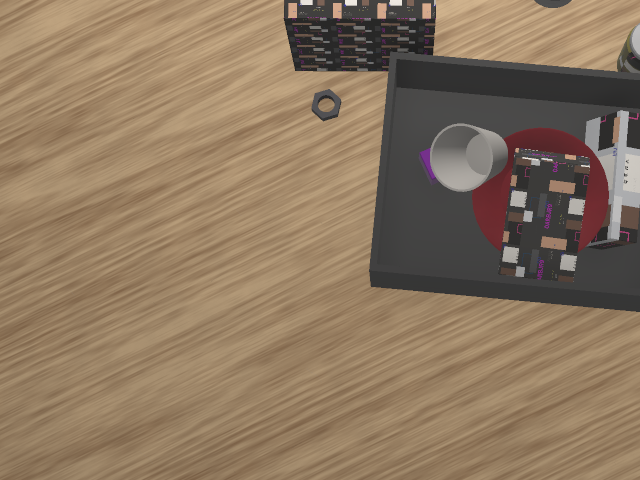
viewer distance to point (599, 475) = 2.67 m.
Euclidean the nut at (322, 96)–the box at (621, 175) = 0.44 m.
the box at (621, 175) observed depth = 2.63 m.
